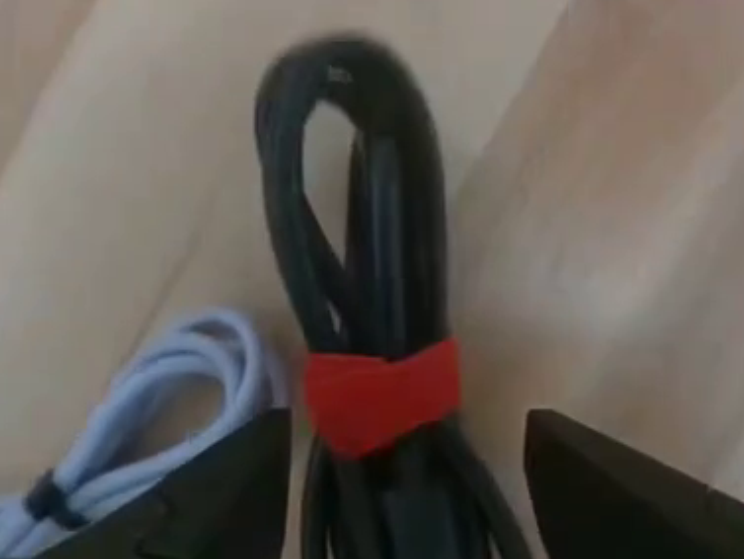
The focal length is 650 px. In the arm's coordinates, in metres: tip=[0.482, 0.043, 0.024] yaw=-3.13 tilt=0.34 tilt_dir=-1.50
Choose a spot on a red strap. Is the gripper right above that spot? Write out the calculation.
Red strap: at (383, 398)
Spot straight below the gripper: (408, 424)
Gap right in the image: about -0.005 m
Gap up in the image: about 0.005 m
Image right, in the arm's axes = (cos(yaw), sin(yaw)) = (cos(-3.13), sin(-3.13)) = (-1.000, -0.012)
Image up, in the arm's axes = (-sin(yaw), cos(yaw)) = (0.012, -1.000)
Move = gap right * image right + gap up * image up = -0.005 * (-1.000, -0.012) + 0.005 * (0.012, -1.000) = (0.005, -0.005) m
Goal = tip + move = (0.482, 0.043) + (0.005, -0.005) = (0.487, 0.038) m
Length of the move = sqrt(0.005^2 + (-0.005)^2) = 0.007 m
Lined up (within 0.02 m)? 0.007 < 0.02, so yes
